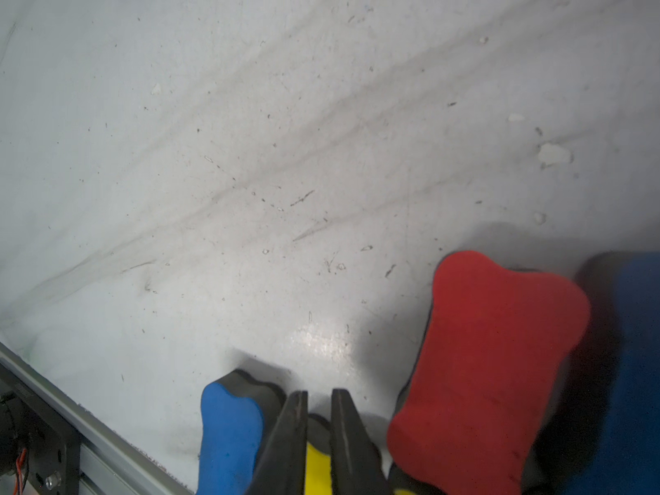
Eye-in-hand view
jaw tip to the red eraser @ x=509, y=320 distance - 6.4 centimeters
